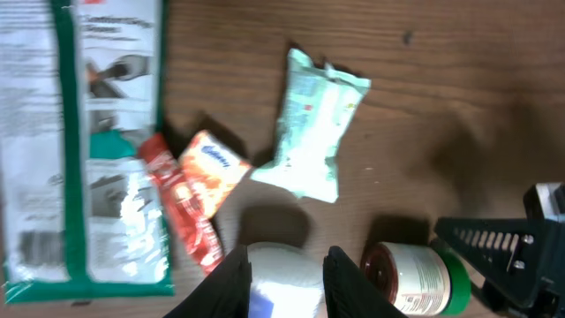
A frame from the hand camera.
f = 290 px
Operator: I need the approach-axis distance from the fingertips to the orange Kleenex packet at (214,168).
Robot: 14.6 centimeters.
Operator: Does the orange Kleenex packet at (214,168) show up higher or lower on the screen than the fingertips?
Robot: Higher.
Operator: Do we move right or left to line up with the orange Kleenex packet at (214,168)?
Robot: Left.
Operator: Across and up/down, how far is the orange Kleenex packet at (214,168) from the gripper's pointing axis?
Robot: Left by 5.9 centimeters, down by 4.3 centimeters.
